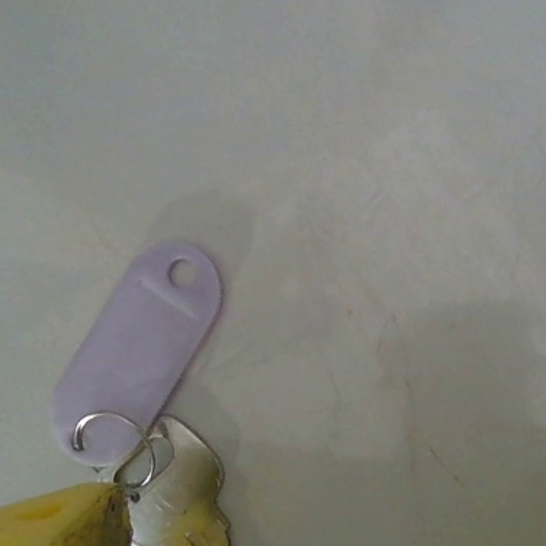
Question: Sorting detections by x descending, would the key seen at (x=176, y=516) come after or before an object sitting exactly at the image centre?
Answer: after

Question: Hit the key seen at (x=176, y=516) sideways toward the farthest side edge of the frame. Which way is that, left or right?
Answer: right

